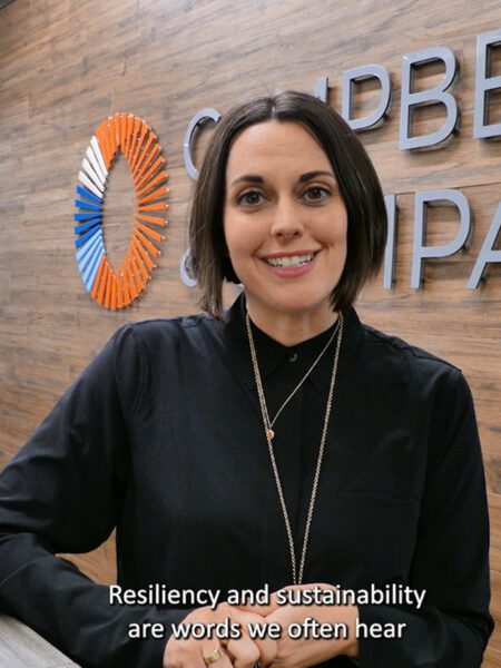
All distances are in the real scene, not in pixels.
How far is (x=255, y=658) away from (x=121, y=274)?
8.92ft

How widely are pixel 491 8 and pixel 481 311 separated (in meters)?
0.79

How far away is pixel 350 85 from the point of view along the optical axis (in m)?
2.48

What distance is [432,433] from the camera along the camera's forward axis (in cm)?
128

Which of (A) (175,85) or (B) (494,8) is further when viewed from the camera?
(A) (175,85)

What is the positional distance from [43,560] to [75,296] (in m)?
2.92

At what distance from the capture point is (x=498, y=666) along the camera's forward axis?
2.17 meters

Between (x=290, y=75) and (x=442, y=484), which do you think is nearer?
(x=442, y=484)

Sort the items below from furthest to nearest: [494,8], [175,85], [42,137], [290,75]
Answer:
[42,137] → [175,85] → [290,75] → [494,8]

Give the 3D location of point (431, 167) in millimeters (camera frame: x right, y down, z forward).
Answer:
(509, -468, 2268)

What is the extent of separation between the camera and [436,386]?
1.29 m

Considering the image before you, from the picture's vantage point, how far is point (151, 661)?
42.2 inches

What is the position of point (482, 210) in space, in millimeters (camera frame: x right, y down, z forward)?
(613, -325, 2127)

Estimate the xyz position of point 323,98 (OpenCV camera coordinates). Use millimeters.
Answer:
(234, -754, 2582)

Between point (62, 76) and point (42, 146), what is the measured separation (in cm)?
40

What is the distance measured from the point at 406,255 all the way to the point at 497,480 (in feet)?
2.24

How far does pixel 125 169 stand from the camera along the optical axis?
3643 mm

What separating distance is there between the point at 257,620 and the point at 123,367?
460 mm

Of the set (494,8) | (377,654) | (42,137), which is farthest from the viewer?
(42,137)

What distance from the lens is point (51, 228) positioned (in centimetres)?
421

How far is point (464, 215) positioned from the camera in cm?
213

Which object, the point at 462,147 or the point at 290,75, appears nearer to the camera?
the point at 462,147

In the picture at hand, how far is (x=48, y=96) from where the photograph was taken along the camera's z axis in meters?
4.21
